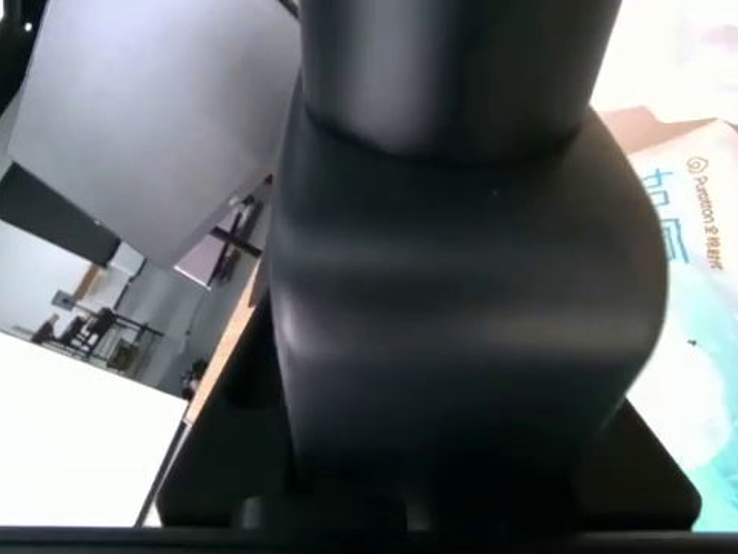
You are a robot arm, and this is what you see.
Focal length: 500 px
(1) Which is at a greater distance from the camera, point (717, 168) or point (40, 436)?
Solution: point (40, 436)
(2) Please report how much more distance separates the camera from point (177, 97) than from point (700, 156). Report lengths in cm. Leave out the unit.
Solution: 37.8
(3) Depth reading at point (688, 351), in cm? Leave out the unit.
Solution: 16.9
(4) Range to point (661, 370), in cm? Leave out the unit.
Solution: 17.1
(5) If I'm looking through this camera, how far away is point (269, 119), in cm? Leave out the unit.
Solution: 56.6
